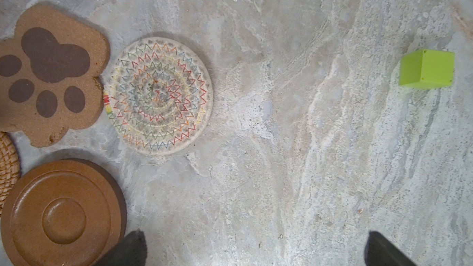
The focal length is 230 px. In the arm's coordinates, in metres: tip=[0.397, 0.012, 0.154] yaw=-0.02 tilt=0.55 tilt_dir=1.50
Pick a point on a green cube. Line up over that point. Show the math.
Green cube: pixel (426, 68)
Spot straight below the gripper: (248, 175)
Error right in the image ≈ 0.165 m
Error up in the image ≈ 0.097 m
Image right, in the arm's axes = (cos(yaw), sin(yaw)) = (cos(-0.02), sin(-0.02)) = (1.000, -0.020)
Image up, in the arm's axes = (-sin(yaw), cos(yaw)) = (0.020, 1.000)
Move = error right × image right + error up × image up = 0.165 × (1.000, -0.020) + 0.097 × (0.020, 1.000) = (0.167, 0.094) m
New position = tip + move = (0.397, 0.012) + (0.167, 0.094) = (0.564, 0.106) m
Length of the move = √(0.167² + 0.094²) = 0.192 m
Lined up already (within 0.02 m)? 0.192 ≥ 0.02, so no
